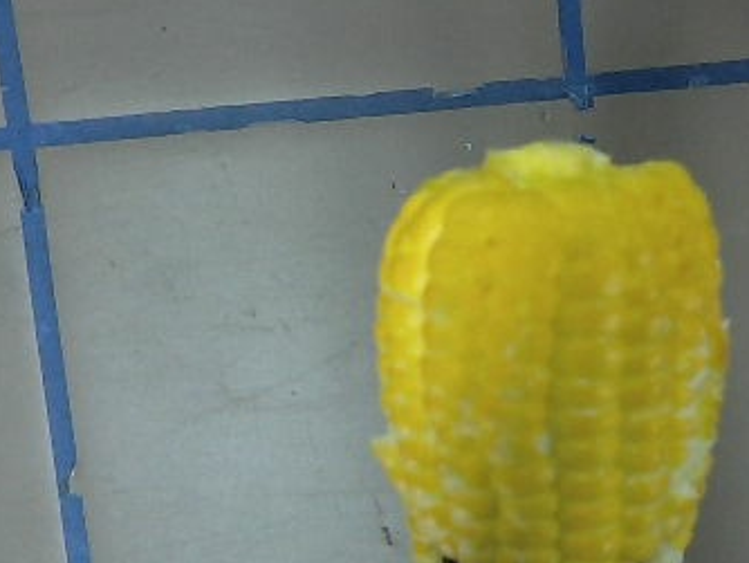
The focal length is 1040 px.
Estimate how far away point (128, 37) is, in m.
0.440
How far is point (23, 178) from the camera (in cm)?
44.5
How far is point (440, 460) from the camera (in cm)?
14.2
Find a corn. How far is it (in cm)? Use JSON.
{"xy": [550, 308], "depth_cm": 13.4}
